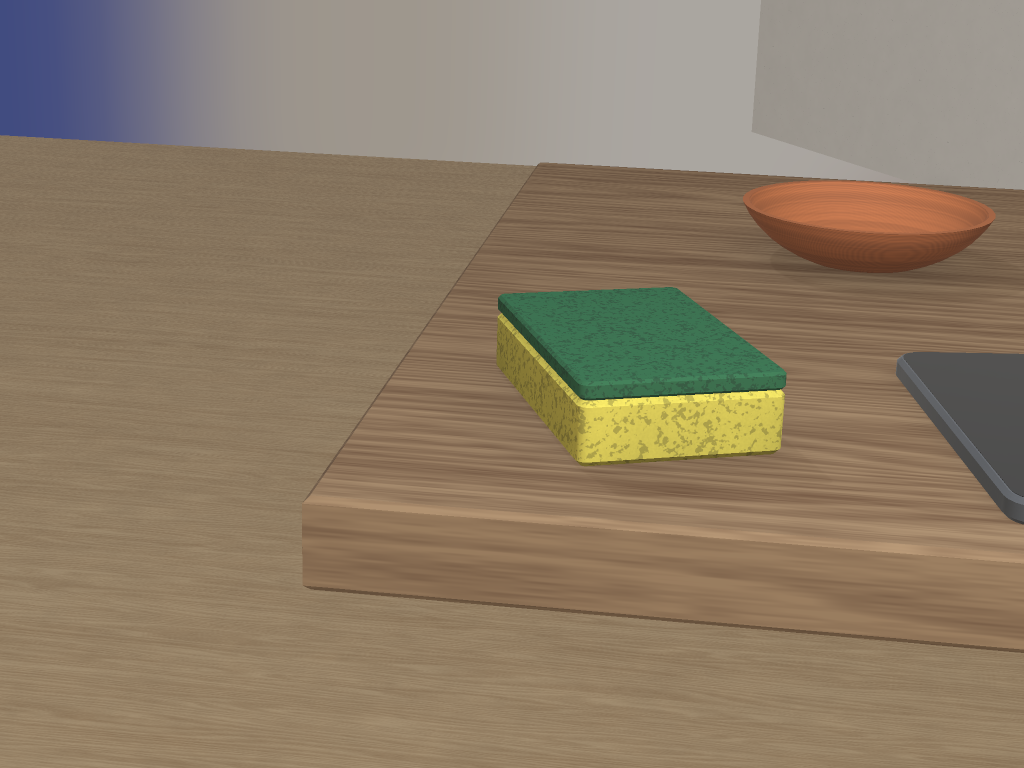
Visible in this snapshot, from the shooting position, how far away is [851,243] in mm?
762

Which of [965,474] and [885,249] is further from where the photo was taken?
[885,249]

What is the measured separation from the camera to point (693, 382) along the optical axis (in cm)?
54.7

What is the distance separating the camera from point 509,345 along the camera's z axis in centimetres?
61.9

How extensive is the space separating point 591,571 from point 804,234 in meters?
0.30

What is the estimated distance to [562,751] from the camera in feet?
6.64

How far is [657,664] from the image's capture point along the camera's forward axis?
2236 millimetres

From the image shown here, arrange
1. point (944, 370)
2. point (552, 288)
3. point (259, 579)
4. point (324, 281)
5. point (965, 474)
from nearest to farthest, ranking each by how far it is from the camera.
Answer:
point (965, 474) < point (944, 370) < point (552, 288) < point (259, 579) < point (324, 281)

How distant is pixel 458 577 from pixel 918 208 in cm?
41.1

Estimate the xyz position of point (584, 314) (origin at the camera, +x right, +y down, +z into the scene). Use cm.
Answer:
(2.5, -2.4, 61.1)

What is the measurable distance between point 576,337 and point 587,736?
5.033 ft

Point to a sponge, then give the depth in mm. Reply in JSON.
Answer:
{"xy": [639, 376], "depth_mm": 546}

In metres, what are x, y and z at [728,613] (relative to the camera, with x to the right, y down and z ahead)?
(0.062, 0.066, 0.510)

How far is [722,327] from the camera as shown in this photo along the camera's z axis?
600mm

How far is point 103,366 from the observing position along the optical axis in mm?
3324

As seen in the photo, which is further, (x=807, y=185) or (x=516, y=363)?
(x=807, y=185)

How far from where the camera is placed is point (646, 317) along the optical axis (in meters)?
0.61

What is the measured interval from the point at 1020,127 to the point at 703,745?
10.365ft
